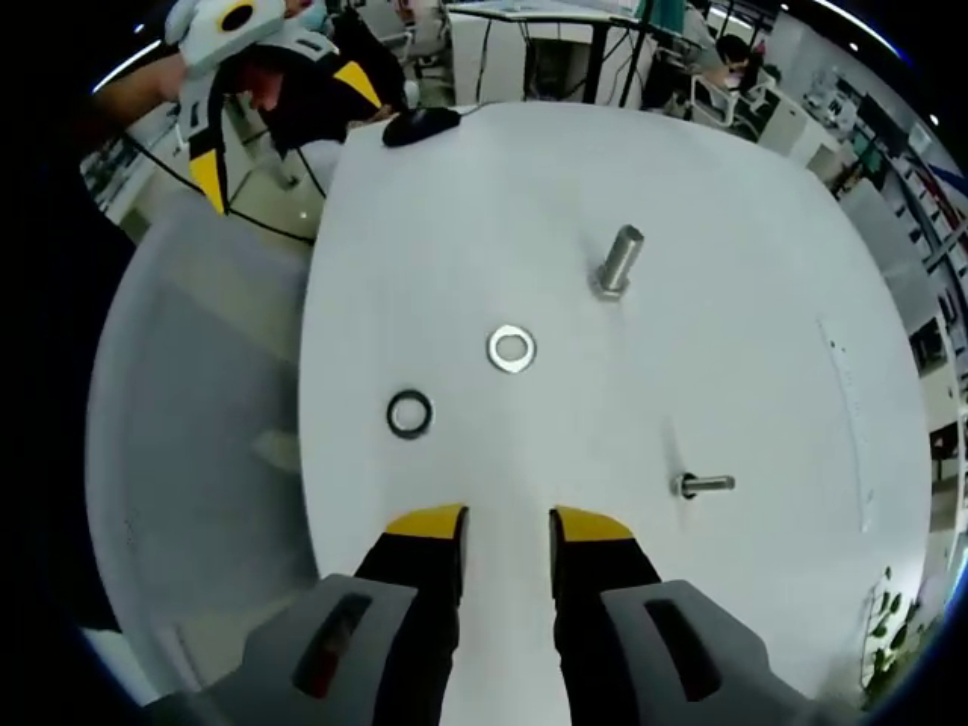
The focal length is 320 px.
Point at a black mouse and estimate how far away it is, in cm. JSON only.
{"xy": [412, 127], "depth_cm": 31.2}
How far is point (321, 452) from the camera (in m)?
0.202
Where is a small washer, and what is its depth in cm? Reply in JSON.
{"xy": [409, 394], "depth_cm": 21.6}
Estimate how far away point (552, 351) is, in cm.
22.7
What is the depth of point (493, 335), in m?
0.232
